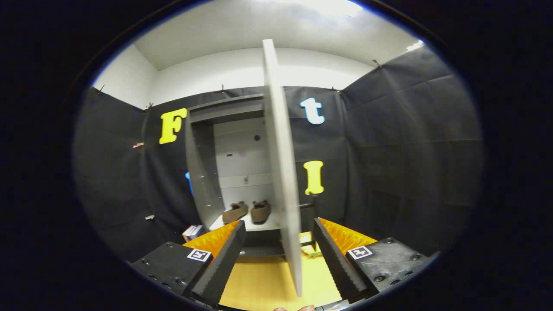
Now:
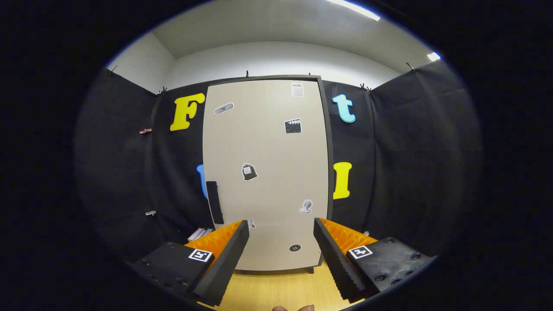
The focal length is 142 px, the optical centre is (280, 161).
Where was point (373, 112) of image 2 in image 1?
[343, 111]
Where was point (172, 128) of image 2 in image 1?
[161, 141]
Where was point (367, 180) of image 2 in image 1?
[341, 176]
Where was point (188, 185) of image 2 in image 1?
[180, 190]
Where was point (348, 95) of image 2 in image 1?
[318, 98]
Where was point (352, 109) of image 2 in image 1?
[321, 110]
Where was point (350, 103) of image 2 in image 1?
[319, 105]
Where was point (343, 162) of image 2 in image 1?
[314, 161]
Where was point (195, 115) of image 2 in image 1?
[180, 128]
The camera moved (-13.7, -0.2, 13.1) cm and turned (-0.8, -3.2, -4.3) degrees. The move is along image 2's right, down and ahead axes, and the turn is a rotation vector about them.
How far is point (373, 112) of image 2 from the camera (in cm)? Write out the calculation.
In image 1: (343, 111)
Lens distortion: too large to triangulate
Depth ≈ 103.5 cm
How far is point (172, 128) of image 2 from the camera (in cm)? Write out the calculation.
In image 1: (161, 141)
Lens distortion: too large to triangulate
Depth ≈ 75.0 cm
